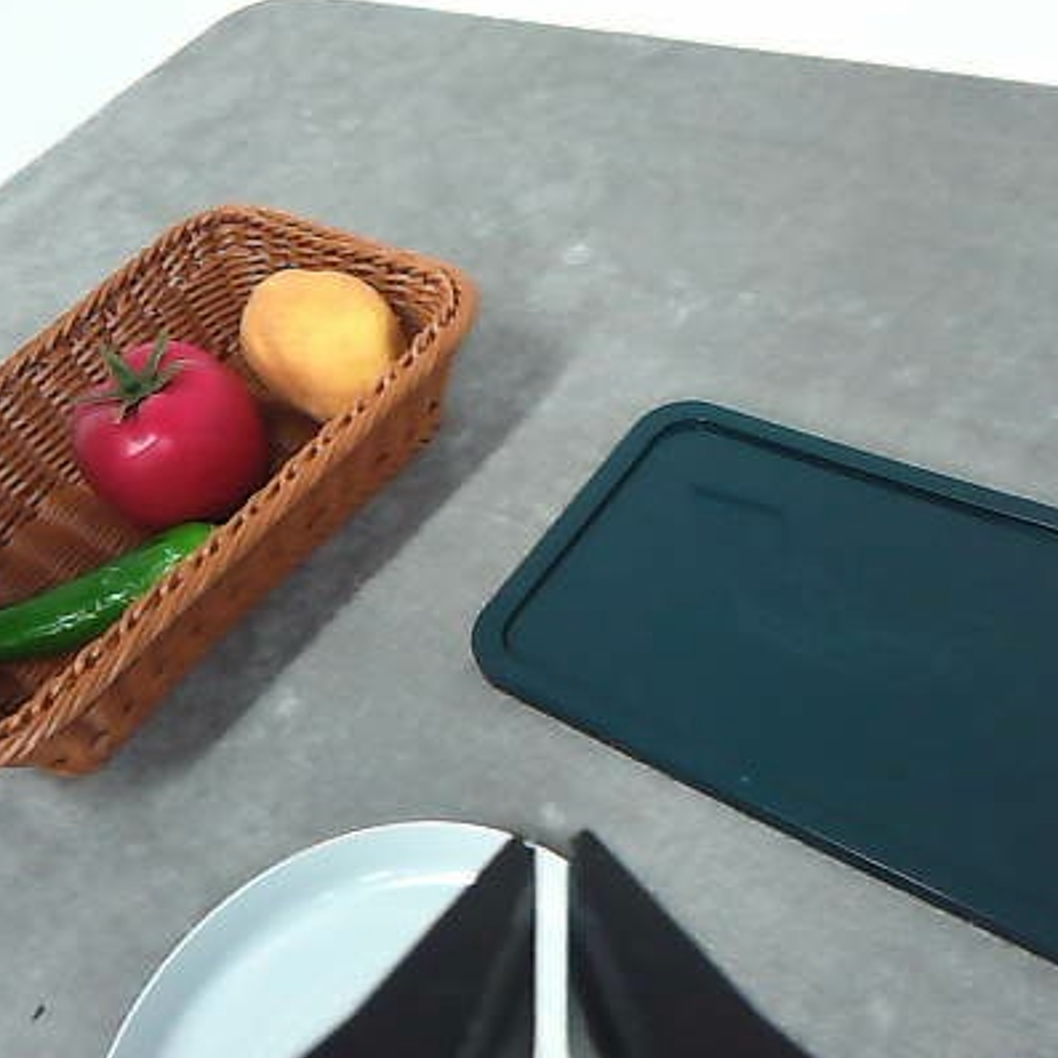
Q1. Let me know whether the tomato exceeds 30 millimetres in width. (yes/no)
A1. yes

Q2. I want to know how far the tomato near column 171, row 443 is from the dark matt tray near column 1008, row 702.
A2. 331 millimetres

